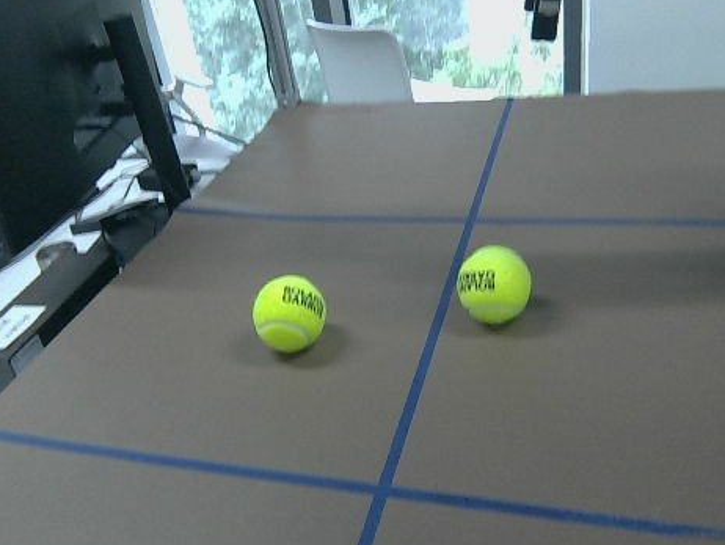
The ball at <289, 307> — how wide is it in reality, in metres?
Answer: 0.067 metres
